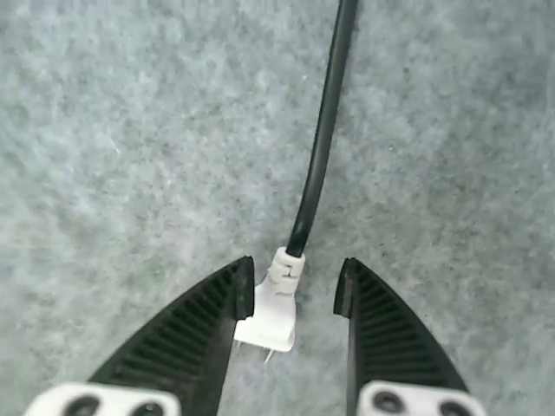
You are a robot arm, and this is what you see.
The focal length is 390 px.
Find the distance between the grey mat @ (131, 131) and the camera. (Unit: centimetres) 12.5 cm.
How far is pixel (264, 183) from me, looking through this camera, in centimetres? 13.4 cm.
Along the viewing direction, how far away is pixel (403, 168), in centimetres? 13.7 cm.
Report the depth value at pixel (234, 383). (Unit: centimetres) 15.5 cm.
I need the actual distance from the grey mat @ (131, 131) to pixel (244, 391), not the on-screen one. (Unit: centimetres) 10.8 cm.
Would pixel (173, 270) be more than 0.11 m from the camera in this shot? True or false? True.
